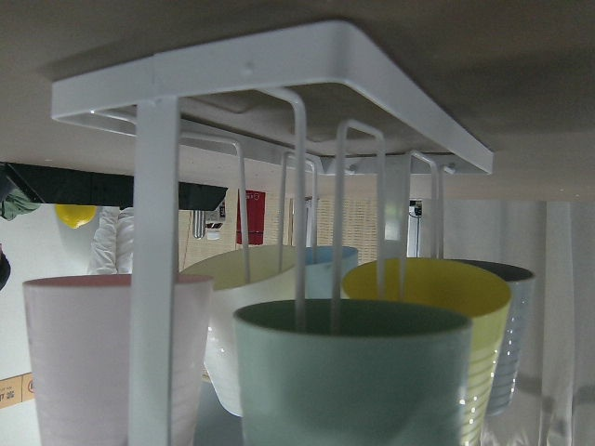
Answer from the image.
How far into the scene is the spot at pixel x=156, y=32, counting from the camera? approximately 11.5 centimeters
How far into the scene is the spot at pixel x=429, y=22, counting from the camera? approximately 10.2 centimeters
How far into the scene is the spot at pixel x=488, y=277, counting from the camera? approximately 20.9 centimeters
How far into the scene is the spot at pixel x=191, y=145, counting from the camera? approximately 24.2 centimeters
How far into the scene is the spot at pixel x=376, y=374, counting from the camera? approximately 11.3 centimeters
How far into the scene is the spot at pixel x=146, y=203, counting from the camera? approximately 13.6 centimeters
